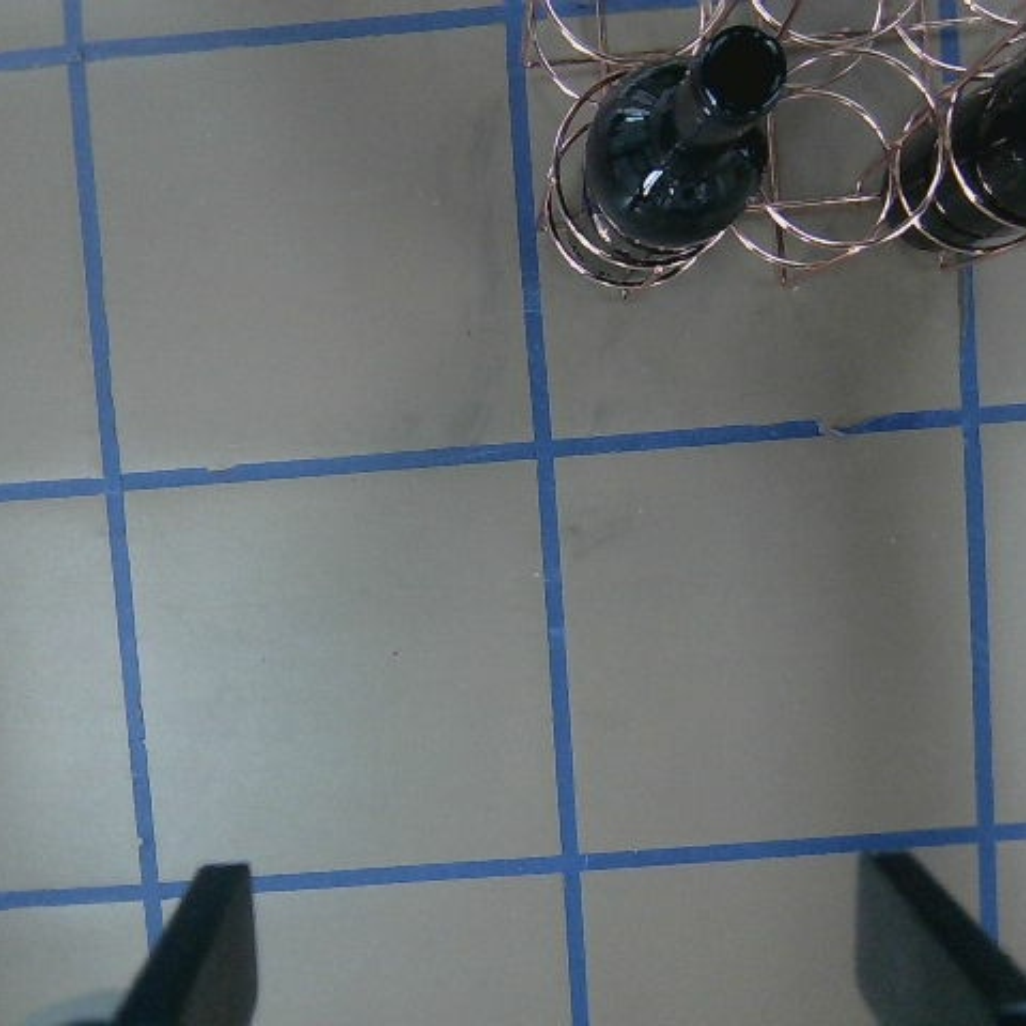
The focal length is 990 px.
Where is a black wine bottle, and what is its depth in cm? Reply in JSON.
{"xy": [676, 154], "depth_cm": 35.8}
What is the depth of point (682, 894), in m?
0.57
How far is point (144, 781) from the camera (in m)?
0.57
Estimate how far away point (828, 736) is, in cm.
56.1
